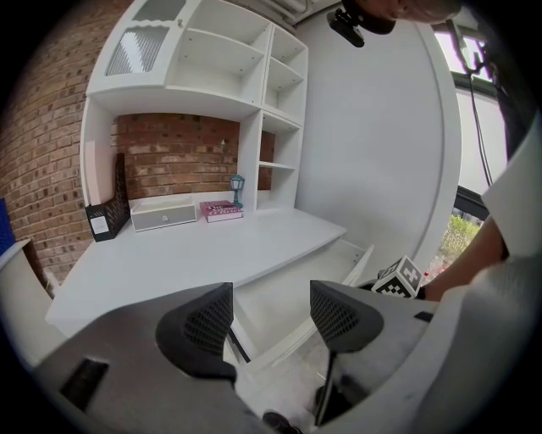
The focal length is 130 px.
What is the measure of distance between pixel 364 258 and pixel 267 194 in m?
0.73

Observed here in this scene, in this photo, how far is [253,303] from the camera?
310 millimetres

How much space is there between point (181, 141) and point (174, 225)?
1.618 feet

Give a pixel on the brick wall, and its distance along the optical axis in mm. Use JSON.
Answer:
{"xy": [169, 153], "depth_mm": 544}

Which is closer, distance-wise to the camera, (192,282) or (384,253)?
(192,282)

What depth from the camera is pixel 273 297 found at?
338mm

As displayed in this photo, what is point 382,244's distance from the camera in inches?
22.23

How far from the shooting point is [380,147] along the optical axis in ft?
1.63

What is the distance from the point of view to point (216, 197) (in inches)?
28.27

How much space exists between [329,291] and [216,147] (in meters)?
0.87

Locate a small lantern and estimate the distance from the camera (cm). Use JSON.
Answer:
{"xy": [237, 188], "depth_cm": 66.5}

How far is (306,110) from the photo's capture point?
2.534 feet

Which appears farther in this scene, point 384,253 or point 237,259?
point 384,253

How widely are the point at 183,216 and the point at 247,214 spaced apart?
29.2 centimetres

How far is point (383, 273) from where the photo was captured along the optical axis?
8.71 inches

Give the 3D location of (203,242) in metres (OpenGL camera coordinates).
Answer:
(-0.203, -0.079, -0.353)

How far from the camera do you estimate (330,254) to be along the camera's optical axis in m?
0.57

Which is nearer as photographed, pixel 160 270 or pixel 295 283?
pixel 160 270

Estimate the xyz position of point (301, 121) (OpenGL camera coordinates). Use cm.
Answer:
(18.1, 55.8, -63.6)
